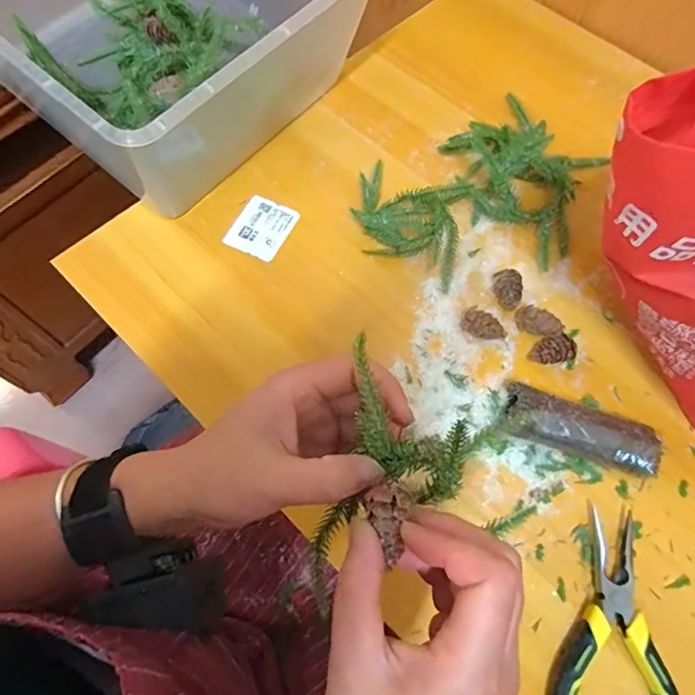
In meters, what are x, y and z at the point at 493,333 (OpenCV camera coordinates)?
(0.116, -0.011, 0.400)

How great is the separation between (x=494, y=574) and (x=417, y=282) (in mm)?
291

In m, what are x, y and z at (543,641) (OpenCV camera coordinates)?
(0.127, 0.191, 0.327)

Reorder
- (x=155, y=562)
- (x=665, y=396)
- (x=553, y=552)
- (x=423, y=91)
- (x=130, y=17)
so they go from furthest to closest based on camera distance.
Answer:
1. (x=423, y=91)
2. (x=130, y=17)
3. (x=665, y=396)
4. (x=553, y=552)
5. (x=155, y=562)

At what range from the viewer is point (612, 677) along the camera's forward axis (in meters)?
0.319

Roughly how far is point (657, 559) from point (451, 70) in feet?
1.656

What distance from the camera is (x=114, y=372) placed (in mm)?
994

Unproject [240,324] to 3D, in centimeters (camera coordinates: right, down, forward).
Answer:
(-8.7, -1.9, 41.0)

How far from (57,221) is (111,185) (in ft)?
0.280

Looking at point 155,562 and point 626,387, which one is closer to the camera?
point 155,562

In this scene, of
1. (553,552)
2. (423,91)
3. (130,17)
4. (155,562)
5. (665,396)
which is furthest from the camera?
(423,91)

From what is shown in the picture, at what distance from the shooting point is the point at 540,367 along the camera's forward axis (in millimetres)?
405

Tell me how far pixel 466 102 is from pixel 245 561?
1.639 ft

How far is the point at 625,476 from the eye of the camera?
1.223 feet

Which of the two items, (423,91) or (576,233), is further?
(423,91)

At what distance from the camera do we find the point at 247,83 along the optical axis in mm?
436

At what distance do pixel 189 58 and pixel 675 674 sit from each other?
59.0 centimetres

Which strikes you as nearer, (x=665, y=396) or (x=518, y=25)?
(x=665, y=396)

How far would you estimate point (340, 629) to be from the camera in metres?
0.196

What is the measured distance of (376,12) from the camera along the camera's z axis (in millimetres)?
774

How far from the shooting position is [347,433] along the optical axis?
0.259 m

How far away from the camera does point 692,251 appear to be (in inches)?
11.08

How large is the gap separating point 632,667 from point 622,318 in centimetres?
25.7
